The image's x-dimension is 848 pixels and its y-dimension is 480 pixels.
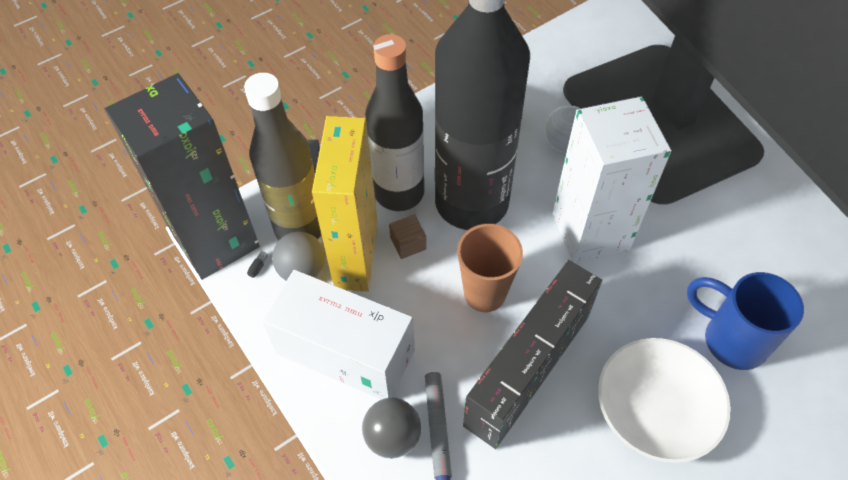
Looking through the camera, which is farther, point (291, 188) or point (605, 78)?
point (605, 78)

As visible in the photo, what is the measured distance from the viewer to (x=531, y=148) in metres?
0.946

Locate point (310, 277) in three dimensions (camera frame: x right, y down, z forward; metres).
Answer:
(-0.112, 0.037, 0.762)

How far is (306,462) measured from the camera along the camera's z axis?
1.466 meters

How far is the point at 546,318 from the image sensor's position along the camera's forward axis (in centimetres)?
73.0

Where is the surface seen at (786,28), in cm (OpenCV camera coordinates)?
(33.4, -19.5, 71.2)

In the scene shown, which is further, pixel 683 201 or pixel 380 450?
pixel 683 201

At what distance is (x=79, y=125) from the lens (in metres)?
1.916

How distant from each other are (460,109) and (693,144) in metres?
0.365

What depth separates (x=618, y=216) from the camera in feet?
2.607

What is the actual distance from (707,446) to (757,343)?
109mm

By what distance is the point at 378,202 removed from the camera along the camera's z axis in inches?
35.63

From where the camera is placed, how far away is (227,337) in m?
1.606

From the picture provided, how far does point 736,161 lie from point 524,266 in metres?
0.295

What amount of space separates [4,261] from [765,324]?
1573mm

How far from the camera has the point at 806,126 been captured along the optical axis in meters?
0.736
